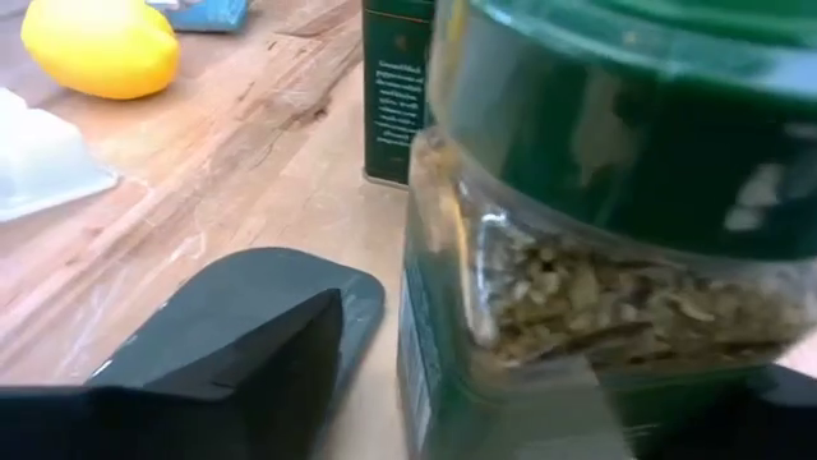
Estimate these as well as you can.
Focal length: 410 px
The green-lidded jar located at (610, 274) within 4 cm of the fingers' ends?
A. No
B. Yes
A.
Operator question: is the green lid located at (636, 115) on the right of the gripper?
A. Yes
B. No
A.
